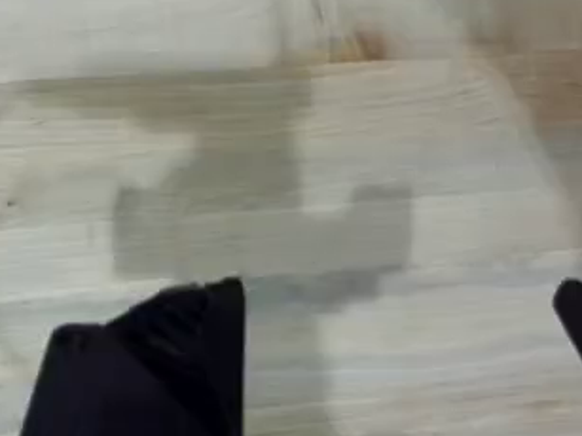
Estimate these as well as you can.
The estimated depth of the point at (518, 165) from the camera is 48.7 centimeters.
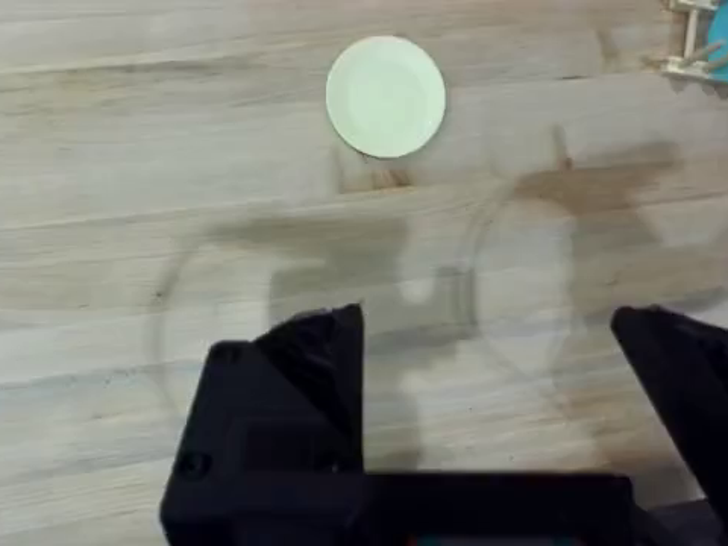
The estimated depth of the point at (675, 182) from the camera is 56.9 centimeters.
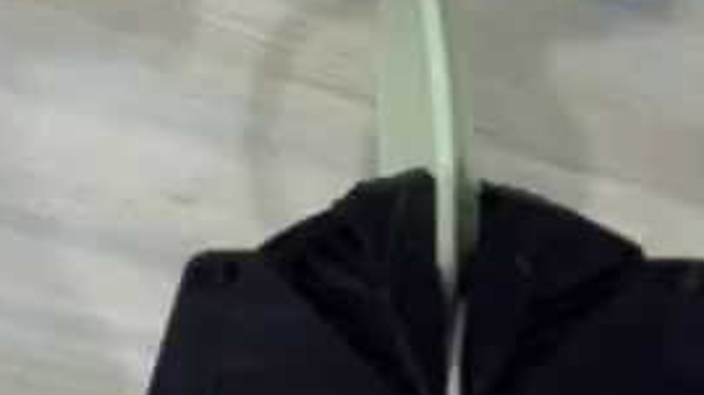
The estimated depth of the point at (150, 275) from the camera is 51.4 centimeters.
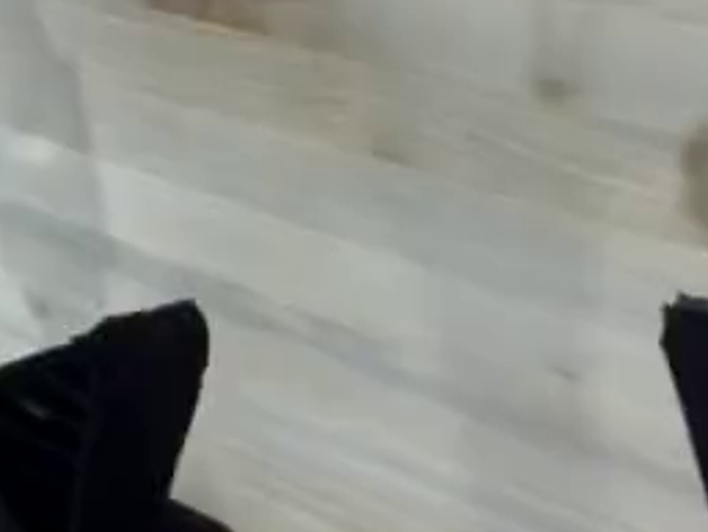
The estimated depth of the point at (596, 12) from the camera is 42.1 centimeters.
